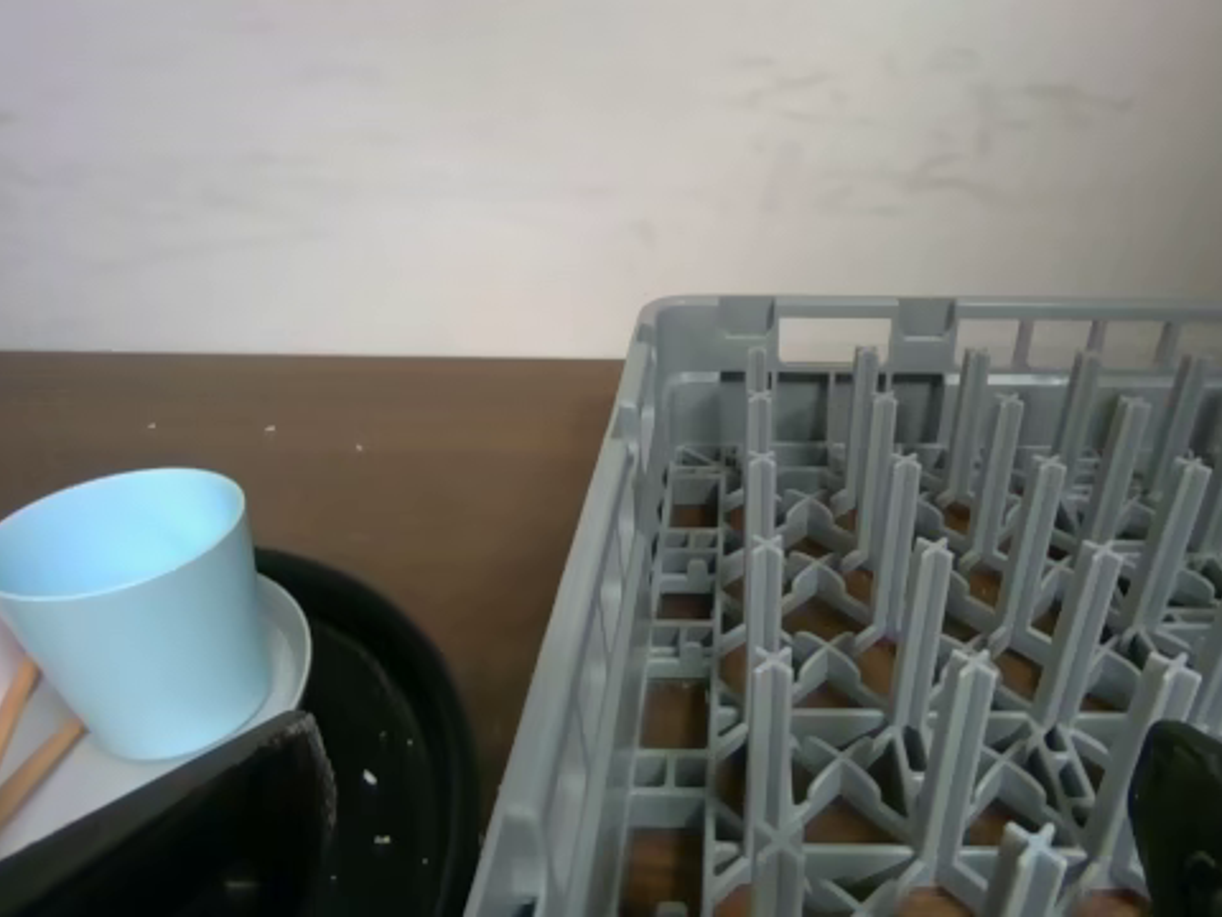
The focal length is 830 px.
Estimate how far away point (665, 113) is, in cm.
54.6
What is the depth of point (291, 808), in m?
0.087
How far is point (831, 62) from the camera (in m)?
0.528
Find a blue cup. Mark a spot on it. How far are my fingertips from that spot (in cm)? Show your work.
Where the fingertips would meet: at (716, 759), depth ~ 9.5 cm
Blue cup: at (169, 689), depth ~ 27.2 cm
Ahead = object depth - fingertip depth = 27.2 - 9.5 = 17.7 cm
Right of the fingertips ~ -18.2 cm
Down from the fingertips ~ 4.3 cm
Distance = sqrt(ahead**2 + right**2 + down**2) = sqrt(17.7**2 + (-18.2)**2 + 4.3**2) = 25.7 cm
